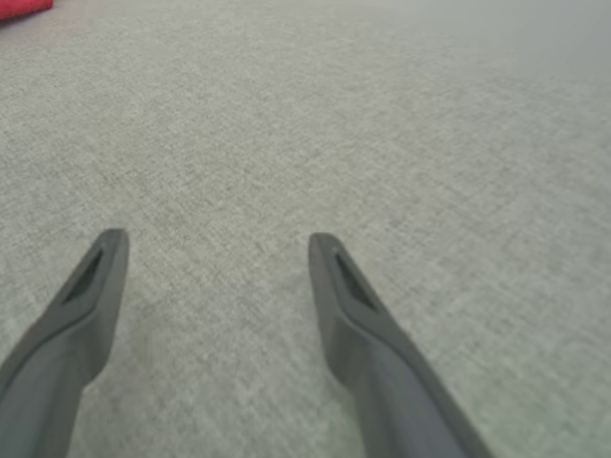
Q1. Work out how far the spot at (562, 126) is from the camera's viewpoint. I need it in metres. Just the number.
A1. 0.192

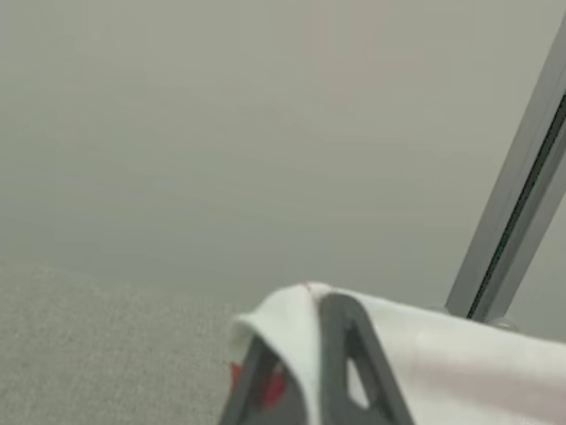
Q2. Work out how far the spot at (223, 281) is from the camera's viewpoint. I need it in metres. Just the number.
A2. 0.694

